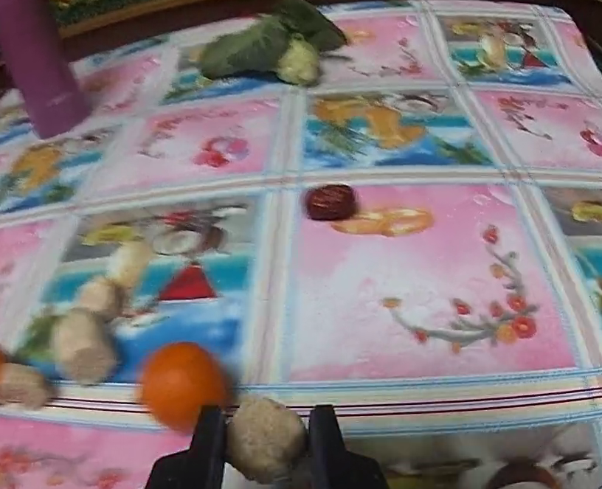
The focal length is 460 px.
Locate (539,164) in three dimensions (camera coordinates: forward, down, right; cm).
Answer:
(27.0, -5.7, 15.8)

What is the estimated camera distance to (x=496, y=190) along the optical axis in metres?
0.250

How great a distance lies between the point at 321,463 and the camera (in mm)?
88

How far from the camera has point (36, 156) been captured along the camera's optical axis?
1.253 ft

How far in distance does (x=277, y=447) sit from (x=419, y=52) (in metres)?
0.427

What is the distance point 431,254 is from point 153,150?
0.752 ft

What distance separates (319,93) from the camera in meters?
0.379

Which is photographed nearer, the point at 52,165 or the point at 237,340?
the point at 237,340

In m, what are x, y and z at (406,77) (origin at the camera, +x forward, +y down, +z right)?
(0.392, -0.155, 0.098)

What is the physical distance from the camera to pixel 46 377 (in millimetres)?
183

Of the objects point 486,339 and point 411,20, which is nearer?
point 486,339

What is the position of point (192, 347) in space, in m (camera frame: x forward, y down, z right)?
(0.152, 0.036, -0.038)

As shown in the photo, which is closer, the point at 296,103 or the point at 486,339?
the point at 486,339

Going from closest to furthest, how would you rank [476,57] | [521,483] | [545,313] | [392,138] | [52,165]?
[521,483]
[545,313]
[392,138]
[52,165]
[476,57]

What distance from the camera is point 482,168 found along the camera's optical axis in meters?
0.268

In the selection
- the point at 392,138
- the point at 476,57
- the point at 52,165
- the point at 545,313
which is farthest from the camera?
the point at 476,57

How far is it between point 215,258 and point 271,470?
0.464 feet

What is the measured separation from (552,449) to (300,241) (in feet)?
0.504

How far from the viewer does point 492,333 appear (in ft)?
0.581

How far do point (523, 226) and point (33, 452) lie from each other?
26.4 centimetres

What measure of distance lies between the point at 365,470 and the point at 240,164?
24.2 cm

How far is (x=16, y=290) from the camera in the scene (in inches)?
9.23

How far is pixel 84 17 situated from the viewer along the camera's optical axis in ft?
3.773
